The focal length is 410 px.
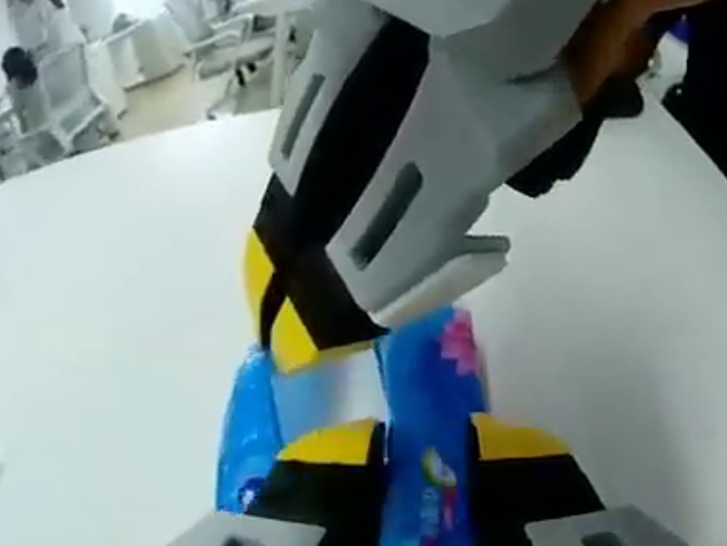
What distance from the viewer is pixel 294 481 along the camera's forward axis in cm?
8.0

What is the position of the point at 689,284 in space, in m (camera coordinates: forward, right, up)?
(0.184, 0.192, -0.011)

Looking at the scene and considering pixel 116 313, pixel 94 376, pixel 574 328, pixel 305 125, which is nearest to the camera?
pixel 305 125

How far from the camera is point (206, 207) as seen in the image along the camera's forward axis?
1.078 ft

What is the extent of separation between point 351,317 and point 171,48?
4.582 meters

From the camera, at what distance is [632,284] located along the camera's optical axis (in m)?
0.196

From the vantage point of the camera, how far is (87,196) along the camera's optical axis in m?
0.411

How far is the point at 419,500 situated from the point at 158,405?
0.545 feet

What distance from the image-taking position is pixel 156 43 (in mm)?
3300

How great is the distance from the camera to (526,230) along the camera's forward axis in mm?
242

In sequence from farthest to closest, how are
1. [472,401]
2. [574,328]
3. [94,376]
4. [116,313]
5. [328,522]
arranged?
1. [116,313]
2. [94,376]
3. [574,328]
4. [472,401]
5. [328,522]

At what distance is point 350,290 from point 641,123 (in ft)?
1.223

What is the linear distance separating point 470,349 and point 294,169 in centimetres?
10.7

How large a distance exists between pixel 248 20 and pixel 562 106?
280.8cm

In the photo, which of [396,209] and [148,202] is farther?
[148,202]

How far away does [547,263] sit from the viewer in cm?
22.1

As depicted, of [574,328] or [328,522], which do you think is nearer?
[328,522]

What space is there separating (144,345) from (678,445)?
0.305 metres

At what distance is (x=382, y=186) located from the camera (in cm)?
8.3

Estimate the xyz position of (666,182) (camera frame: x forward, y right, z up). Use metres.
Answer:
(0.244, 0.233, 0.067)

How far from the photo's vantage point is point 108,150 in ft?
1.643

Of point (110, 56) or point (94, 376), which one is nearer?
point (94, 376)

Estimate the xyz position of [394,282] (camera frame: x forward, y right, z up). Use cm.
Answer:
(8.4, 0.6, -0.2)
